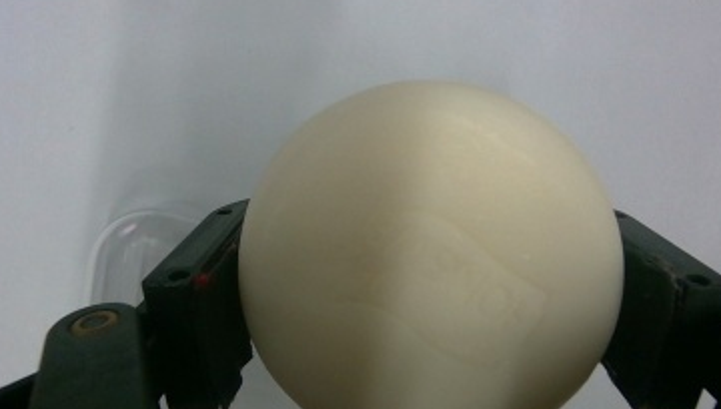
**I want the one farther from the camera, pixel (393, 9) or pixel (491, 317).**
pixel (393, 9)

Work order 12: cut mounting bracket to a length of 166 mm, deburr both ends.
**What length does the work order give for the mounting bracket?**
The work order gives a length of 166 mm.

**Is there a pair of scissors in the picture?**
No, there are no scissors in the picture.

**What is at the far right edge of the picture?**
It is a dark gripper finger.

**What's the depth of pixel (159, 69) in this frame? Use centimeters.**
15.9

**Give me the difference in range between pixel (685, 99) and the cream ball at (431, 265), the first being farther. Use centimeters.**
7.9

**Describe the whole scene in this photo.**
A smooth, cream-colored round object is held between two dark gripper fingers, filling the middle of the view. Behind it is a plain, pale surface, with a clear, transparent object partly hidden behind the left finger.

